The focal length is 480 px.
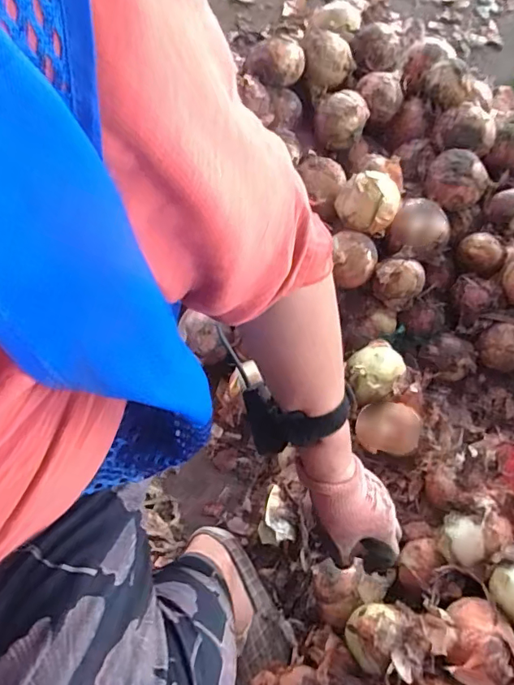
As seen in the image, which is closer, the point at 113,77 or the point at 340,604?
the point at 113,77

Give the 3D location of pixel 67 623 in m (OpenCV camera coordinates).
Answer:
(-0.098, 0.147, 0.240)

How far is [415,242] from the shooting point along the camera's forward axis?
734 millimetres

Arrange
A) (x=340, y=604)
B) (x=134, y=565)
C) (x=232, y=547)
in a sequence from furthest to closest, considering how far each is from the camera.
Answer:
(x=232, y=547)
(x=340, y=604)
(x=134, y=565)

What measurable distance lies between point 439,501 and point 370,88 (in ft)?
2.056

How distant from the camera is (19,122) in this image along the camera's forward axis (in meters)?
0.128

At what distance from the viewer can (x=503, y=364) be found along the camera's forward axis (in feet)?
2.373

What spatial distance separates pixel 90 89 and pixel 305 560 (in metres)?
0.606

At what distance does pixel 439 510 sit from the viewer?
60.6cm

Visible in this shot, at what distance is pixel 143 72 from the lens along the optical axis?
0.153 metres

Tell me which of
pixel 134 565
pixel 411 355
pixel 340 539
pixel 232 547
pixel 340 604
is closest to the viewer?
pixel 134 565

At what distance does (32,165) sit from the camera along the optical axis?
13.5cm

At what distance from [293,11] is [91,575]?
1.200 metres

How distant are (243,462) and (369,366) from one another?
232 mm

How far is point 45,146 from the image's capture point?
0.135 metres

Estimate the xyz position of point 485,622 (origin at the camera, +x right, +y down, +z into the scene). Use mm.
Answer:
(229, 284, 471)

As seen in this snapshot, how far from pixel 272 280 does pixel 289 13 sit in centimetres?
104.9

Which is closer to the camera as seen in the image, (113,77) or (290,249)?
(113,77)

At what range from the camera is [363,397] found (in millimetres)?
666

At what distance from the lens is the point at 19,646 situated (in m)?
0.230

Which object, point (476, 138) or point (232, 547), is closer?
point (232, 547)

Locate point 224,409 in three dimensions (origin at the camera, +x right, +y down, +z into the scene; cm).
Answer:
(-5.0, 10.6, 72.5)

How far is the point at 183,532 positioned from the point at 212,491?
0.069 metres
